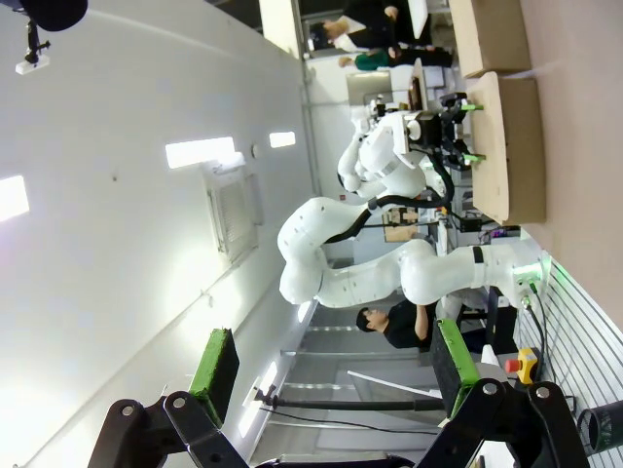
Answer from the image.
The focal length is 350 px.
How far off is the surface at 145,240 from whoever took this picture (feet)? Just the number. 6.8
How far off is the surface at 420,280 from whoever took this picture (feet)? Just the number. 2.8
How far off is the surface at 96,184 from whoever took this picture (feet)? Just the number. 5.5
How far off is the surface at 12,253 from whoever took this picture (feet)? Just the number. 3.8
